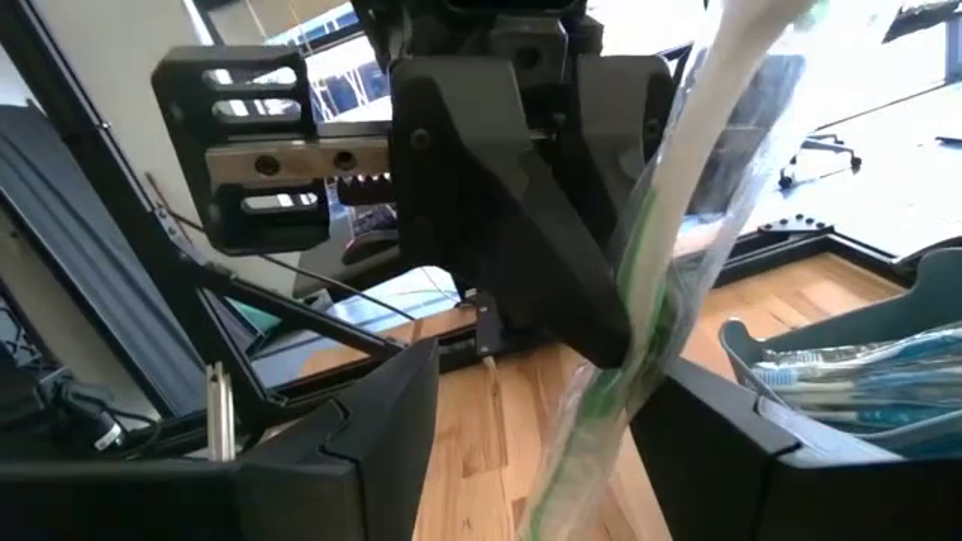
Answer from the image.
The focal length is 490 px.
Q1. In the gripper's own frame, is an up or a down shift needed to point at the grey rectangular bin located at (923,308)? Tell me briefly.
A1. It's down.

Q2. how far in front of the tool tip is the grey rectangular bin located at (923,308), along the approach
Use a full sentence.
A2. The approach-axis offset between the TCP and the grey rectangular bin is 23.8 cm.

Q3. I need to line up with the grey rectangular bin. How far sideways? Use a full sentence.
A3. The sideways correction needed to align the end effector with the grey rectangular bin is 31.9 cm to the right.

